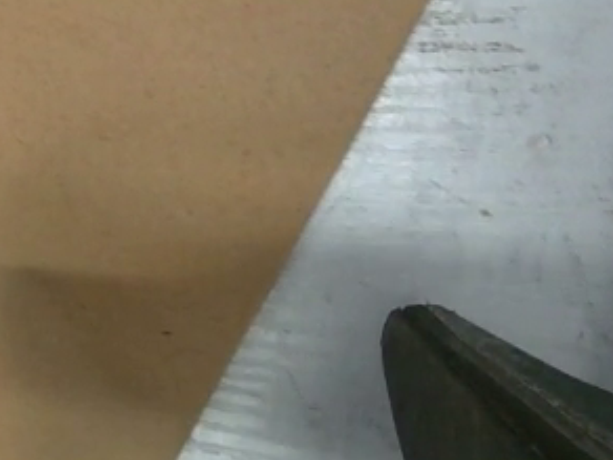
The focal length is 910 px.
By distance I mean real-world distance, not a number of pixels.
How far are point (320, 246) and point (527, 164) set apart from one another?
35 millimetres

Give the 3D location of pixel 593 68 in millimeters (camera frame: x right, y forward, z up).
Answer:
(42, 145, 24)

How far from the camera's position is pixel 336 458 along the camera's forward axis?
16.3 cm

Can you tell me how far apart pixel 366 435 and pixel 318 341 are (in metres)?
0.018

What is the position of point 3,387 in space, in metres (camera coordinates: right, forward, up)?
(-0.060, 0.174, -0.031)

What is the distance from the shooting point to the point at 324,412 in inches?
6.39

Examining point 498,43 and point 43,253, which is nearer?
point 498,43

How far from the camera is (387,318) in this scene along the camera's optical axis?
0.510 ft

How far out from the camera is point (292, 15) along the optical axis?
0.151 meters

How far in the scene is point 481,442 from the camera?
0.115m

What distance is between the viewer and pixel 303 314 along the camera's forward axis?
0.160m

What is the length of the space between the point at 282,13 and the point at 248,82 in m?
0.013

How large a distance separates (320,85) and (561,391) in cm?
6.7

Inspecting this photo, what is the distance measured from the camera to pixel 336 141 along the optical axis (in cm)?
15.3

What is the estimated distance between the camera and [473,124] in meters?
0.150

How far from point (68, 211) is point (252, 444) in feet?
0.178

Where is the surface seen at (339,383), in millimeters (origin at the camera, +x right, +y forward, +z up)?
(5, 161, -26)

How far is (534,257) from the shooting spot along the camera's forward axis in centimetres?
15.1
